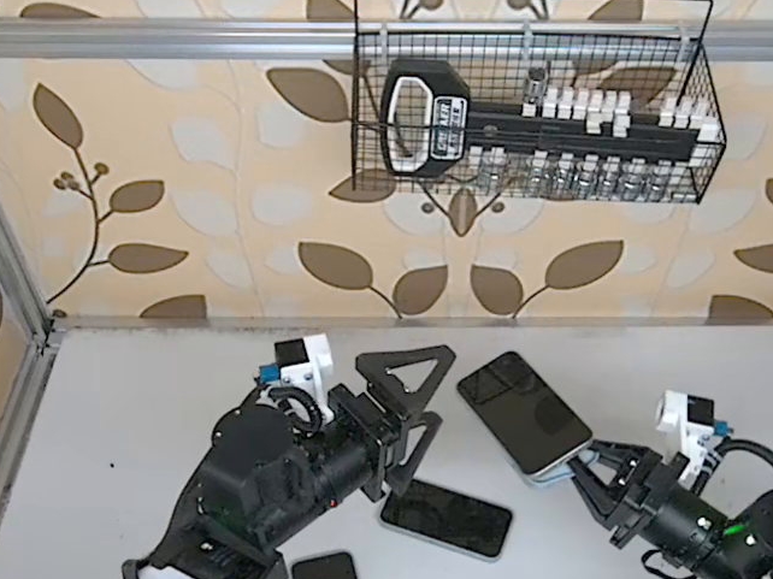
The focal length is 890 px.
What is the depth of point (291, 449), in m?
0.609
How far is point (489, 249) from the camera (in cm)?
117.1
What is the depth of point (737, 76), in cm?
98.0
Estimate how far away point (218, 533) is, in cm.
64.9
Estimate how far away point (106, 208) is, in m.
1.123
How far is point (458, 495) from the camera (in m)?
1.045
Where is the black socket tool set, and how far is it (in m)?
(552, 141), 0.850 m
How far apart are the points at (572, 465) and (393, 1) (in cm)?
52.2
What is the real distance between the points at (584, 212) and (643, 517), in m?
0.532
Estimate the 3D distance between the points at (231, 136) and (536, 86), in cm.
39.8
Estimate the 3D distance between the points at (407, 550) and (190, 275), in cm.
49.2
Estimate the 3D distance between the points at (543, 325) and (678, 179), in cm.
37.8
